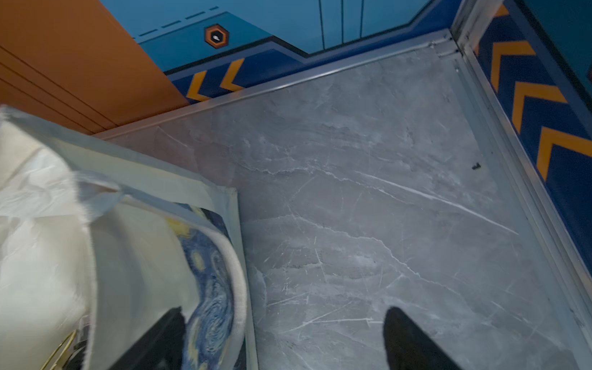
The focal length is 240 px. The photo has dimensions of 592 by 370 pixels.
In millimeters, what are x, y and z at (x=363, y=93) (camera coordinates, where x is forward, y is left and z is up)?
(466, -126, 162)

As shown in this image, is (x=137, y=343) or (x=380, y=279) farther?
(x=380, y=279)

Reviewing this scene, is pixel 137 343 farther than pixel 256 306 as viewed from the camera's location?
No

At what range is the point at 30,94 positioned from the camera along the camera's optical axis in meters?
0.46

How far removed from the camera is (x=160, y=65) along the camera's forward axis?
46.3cm

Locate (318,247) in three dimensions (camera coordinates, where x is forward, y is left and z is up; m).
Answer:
(0.393, -0.036, -0.093)

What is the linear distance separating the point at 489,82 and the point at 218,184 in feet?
1.75

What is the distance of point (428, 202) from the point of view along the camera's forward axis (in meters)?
0.38

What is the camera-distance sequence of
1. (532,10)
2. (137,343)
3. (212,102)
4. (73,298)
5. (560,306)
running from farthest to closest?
1. (212,102)
2. (532,10)
3. (560,306)
4. (73,298)
5. (137,343)

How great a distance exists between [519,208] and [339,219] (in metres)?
0.26

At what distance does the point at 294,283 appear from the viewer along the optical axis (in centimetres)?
38.3

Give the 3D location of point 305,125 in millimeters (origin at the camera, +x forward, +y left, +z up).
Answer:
(469, -17, 106)

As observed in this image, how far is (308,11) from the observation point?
431mm

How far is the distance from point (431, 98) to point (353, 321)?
1.216 ft

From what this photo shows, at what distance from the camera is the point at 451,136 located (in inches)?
16.12

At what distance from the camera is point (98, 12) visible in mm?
364

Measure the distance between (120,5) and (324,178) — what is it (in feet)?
1.35

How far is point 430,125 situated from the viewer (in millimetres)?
422

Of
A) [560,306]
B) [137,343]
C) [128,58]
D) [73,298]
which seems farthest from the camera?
[128,58]

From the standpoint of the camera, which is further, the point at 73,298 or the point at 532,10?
the point at 532,10

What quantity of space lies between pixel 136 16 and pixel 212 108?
0.19 m

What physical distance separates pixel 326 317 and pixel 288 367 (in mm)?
84

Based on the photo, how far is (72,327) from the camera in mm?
275
